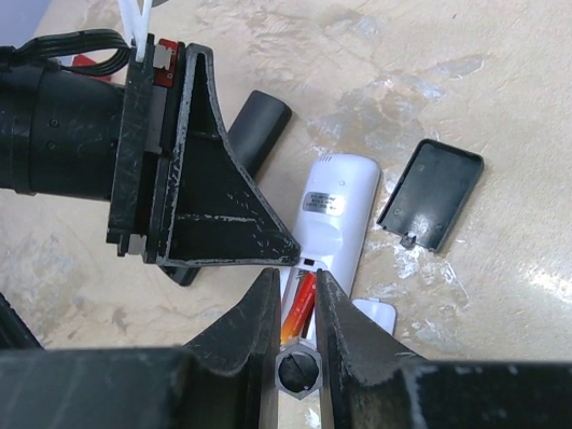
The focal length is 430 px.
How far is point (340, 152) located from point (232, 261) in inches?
4.16

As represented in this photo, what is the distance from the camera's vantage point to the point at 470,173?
0.726ft

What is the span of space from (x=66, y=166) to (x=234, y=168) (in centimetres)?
7.3

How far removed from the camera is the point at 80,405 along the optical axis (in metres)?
0.032

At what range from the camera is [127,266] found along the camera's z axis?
35.1 cm

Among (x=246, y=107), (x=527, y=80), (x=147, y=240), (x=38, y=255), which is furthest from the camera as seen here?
(x=38, y=255)

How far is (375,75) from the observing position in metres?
0.276

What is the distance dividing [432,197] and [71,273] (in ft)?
1.062

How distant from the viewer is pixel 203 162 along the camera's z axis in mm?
202

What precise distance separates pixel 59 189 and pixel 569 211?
0.236 meters

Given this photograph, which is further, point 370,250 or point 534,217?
point 370,250

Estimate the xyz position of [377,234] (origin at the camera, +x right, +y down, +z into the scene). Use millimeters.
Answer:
(53, 12, 245)

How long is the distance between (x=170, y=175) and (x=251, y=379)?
140mm

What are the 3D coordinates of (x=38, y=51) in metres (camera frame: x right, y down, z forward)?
(-0.093, -0.061, 0.163)

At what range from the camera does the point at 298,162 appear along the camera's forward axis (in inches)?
11.36

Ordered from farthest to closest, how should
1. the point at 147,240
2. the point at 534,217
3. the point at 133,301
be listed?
1. the point at 133,301
2. the point at 534,217
3. the point at 147,240

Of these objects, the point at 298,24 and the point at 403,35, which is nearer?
the point at 403,35

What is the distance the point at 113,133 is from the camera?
0.605 feet

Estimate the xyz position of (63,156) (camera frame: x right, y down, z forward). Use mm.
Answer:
(-93, -24, 181)

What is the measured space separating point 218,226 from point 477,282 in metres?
0.134

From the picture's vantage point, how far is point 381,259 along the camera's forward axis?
0.239 m

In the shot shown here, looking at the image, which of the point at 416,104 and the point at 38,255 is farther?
the point at 38,255

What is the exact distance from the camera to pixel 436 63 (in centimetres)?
25.6
